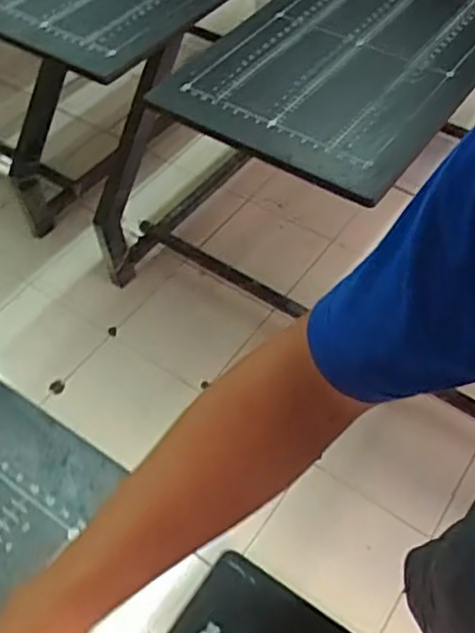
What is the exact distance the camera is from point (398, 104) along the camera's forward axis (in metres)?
0.991

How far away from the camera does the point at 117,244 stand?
6.233 ft

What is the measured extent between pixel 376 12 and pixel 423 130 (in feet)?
1.082

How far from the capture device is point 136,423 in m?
1.747

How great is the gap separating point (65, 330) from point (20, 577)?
1477mm

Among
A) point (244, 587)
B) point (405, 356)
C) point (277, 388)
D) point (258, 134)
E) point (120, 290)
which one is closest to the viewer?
point (405, 356)

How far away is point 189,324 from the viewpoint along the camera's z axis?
6.261 ft

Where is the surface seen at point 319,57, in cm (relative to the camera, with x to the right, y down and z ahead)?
(13.5, -42.7, 107.7)

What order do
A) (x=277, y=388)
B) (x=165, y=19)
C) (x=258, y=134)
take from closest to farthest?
1. (x=277, y=388)
2. (x=258, y=134)
3. (x=165, y=19)

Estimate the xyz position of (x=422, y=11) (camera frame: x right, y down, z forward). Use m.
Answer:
(0.328, -0.544, 1.149)

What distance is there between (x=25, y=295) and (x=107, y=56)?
3.332 ft

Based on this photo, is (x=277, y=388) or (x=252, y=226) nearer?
(x=277, y=388)

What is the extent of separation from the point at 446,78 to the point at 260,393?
796 mm

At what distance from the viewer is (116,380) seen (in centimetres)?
179.1

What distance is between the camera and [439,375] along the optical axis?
15.15 inches

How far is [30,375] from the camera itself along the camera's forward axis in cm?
205.3

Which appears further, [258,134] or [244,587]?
[258,134]

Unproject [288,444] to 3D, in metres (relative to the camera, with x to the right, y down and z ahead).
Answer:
(0.034, 0.084, 0.451)

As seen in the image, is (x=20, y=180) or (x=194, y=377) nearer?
(x=194, y=377)

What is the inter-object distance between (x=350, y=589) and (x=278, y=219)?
1.100 meters

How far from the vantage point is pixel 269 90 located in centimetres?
102.0

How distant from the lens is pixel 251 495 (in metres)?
0.446

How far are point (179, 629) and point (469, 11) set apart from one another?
3.545ft
